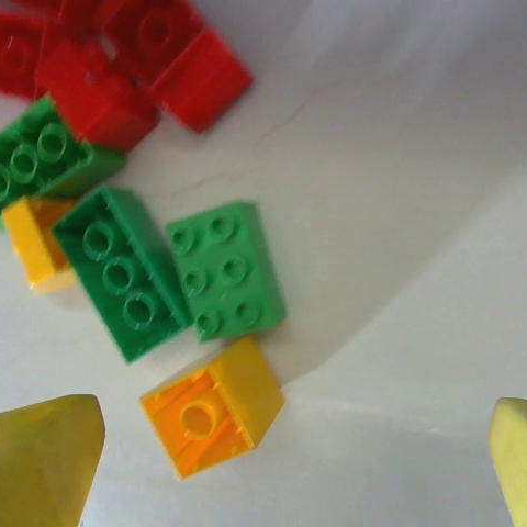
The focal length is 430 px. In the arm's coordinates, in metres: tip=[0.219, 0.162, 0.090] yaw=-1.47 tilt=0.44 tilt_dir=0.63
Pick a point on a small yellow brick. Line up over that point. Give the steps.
Small yellow brick: at (35, 236)
Spot straight below the gripper: (342, 333)
Error right in the picture ~ -0.114 m
Error up in the picture ~ 0.037 m
Picture right, in the arm's axes = (cos(yaw), sin(yaw)) = (cos(-1.47), sin(-1.47)) = (0.101, -0.995)
Picture up, in the arm's axes = (-sin(yaw), cos(yaw)) = (0.995, 0.101)
Move = error right * picture right + error up * picture up = -0.114 * (0.101, -0.995) + 0.037 * (0.995, 0.101) = (0.025, 0.117) m
Target = tip + move = (0.219, 0.162) + (0.025, 0.117) = (0.244, 0.279) m
Distance to move = sqrt(0.025**2 + 0.117**2) = 0.120 m
Lined up already (within 0.02 m)? 0.120 >= 0.02, so no
